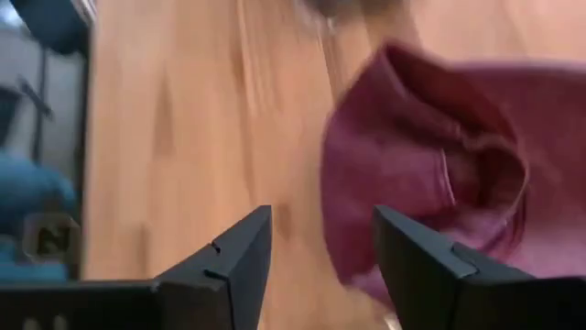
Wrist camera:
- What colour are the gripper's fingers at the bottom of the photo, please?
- The gripper's fingers are black.
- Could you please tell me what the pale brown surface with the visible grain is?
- A wooden tabletop
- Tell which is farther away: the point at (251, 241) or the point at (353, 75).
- the point at (353, 75)
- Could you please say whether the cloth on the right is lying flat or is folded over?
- The cloth is partly folded over and rumpled.
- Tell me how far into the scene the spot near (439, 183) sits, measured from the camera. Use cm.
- approx. 22.6 centimetres
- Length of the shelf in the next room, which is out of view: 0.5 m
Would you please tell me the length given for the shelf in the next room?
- The shelf in the next room is given as 0.5 m long.
